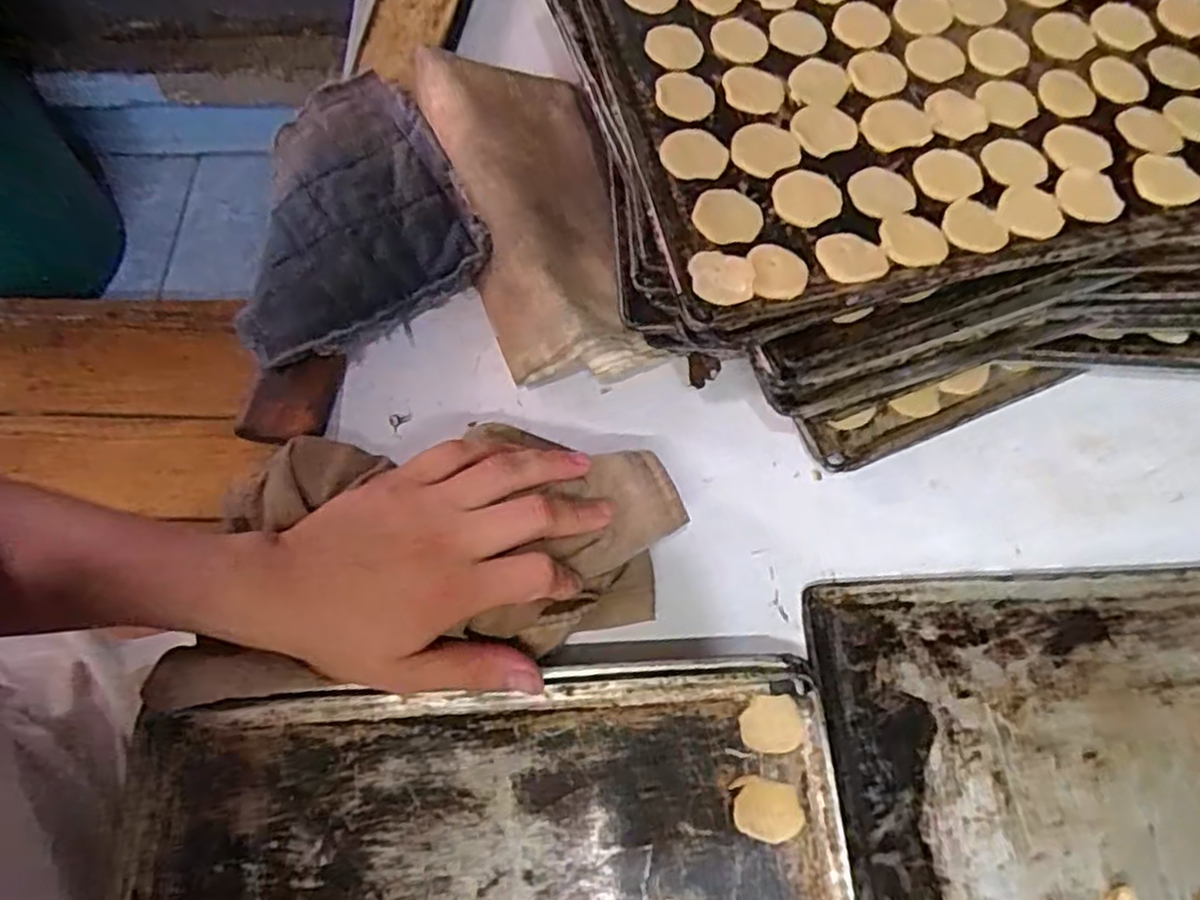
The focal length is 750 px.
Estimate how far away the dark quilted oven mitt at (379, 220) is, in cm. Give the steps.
Edges: (236, 320), (466, 196)
Physical span ≈ 16.9 cm
Span in pixels = √((466 − 236)² + (320 − 196)²) = 261 px
Depth = focal length × physical span / span in pixels = 750 × 16.9 / 261 = 48.6 cm
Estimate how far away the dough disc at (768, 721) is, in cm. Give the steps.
Edges: (738, 724), (804, 724)
Physical span ≈ 3.3 cm
Span in pixels = 804 − 738 = 66 px
Depth = focal length × physical span / span in pixels = 750 × 3.3 / 66 = 37.5 cm
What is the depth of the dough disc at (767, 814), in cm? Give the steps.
Edges: (731, 810), (804, 810)
Physical span ≈ 3.5 cm
Span in pixels = 804 − 731 = 73 px
Depth = focal length × physical span / span in pixels = 750 × 3.5 / 73 = 36.0 cm
